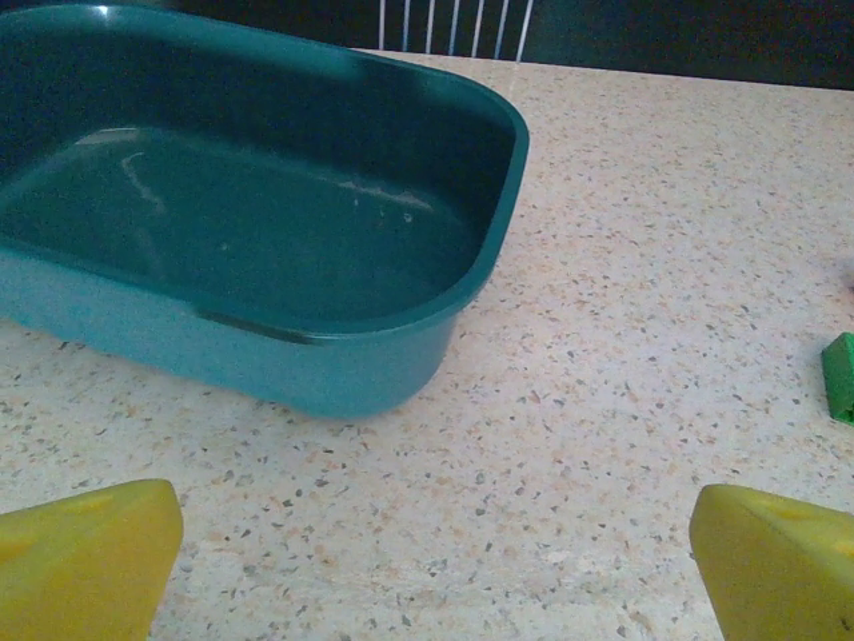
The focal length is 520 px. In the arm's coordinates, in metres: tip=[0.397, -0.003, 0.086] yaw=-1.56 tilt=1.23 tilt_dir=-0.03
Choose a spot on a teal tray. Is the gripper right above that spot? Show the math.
Teal tray: at (256, 212)
Going straight down, the gripper lands at: (404, 619)
Gap right in the picture ≈ -0.081 m
Gap up in the picture ≈ 0.173 m
Picture right, in the arm's axes = (cos(yaw), sin(yaw)) = (cos(-1.56), sin(-1.56)) = (0.011, -1.000)
Picture up, in the arm's axes = (-sin(yaw), cos(yaw)) = (1.000, 0.011)
Move = gap right × picture right + gap up × picture up = -0.081 × (0.011, -1.000) + 0.173 × (1.000, 0.011) = (0.172, 0.083) m
Goal = tip + move = (0.397, -0.003) + (0.172, 0.083) = (0.569, 0.080) m
Length of the move = √(0.172² + 0.083²) = 0.191 m
Lined up (within 0.02 m)? 0.191 ≥ 0.02, so no
